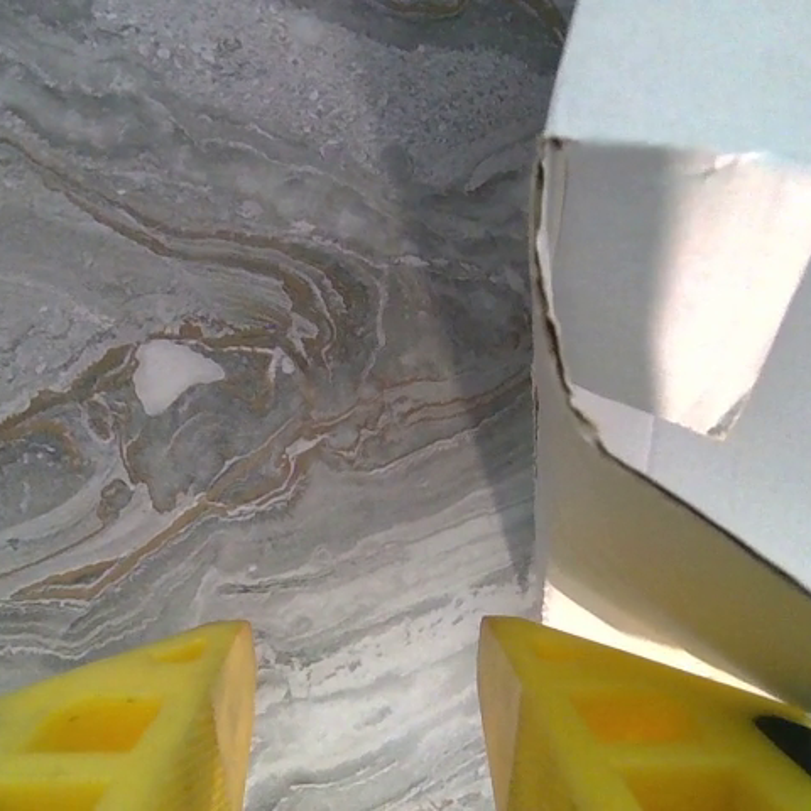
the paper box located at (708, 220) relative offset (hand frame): 3 cm to the right; 6 cm up; 0 cm back
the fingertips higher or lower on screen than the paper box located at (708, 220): lower
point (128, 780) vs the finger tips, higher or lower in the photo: lower
